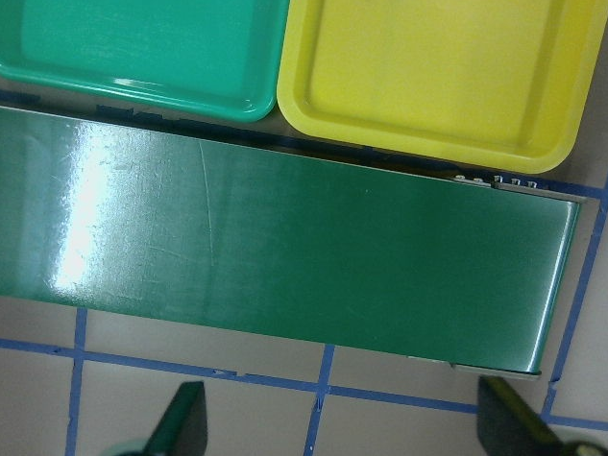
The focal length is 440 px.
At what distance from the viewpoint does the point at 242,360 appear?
448 millimetres

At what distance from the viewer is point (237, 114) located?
38.1 cm

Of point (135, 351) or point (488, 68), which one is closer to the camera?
point (488, 68)

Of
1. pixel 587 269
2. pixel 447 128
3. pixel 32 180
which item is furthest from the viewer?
pixel 587 269

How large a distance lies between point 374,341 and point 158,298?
184 mm

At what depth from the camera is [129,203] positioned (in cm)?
35.5

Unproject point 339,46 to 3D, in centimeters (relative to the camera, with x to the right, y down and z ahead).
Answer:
(3.2, -16.2, 39.4)

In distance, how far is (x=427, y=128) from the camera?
0.408 metres

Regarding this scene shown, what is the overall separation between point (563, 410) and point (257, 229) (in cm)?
38.0

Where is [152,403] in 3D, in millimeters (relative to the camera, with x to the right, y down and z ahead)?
(-155, 180, 456)

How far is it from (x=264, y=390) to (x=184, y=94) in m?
0.297

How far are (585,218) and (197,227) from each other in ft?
1.197

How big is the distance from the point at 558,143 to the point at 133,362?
450mm

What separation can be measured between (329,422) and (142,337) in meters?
0.210

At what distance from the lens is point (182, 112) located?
40.3cm

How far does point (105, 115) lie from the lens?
1.324 ft

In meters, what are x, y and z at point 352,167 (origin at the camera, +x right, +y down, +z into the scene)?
(0.038, -0.048, 0.350)

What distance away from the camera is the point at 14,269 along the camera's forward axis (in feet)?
1.191

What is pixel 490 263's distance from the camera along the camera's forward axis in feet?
1.199

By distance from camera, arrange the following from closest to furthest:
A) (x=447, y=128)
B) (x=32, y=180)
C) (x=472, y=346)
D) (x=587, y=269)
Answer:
(x=32, y=180) < (x=472, y=346) < (x=447, y=128) < (x=587, y=269)

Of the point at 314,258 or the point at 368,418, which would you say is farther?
the point at 368,418

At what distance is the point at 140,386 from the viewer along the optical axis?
0.452 metres

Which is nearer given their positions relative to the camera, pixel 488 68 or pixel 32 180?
pixel 32 180
